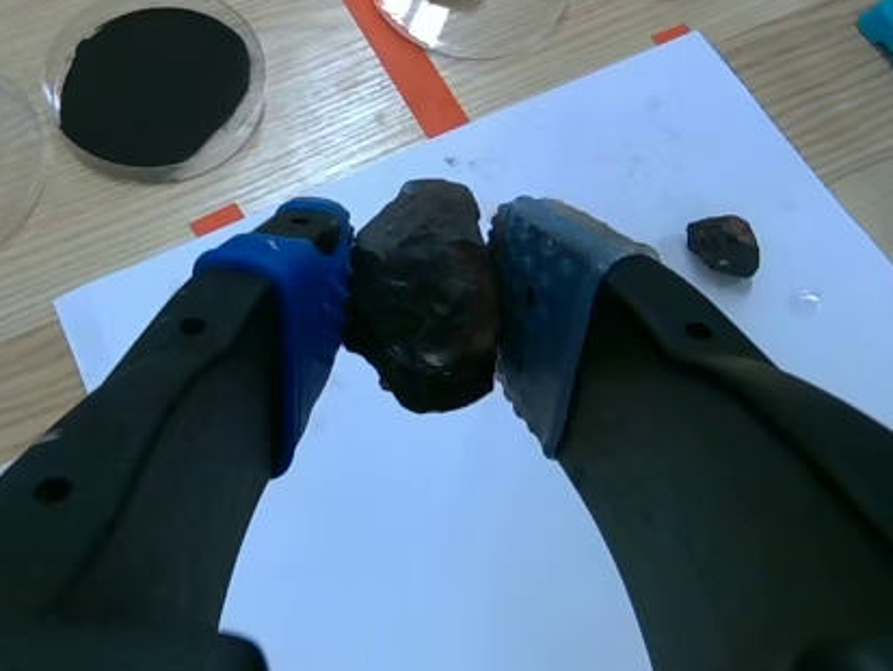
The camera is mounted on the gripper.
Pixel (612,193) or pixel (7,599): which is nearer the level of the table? Pixel (612,193) is lower.
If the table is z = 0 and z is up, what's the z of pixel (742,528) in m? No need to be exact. It's 0.20 m up.
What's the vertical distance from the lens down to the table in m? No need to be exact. The camera is at 0.29 m.
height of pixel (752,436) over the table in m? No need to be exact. It's 0.21 m up.
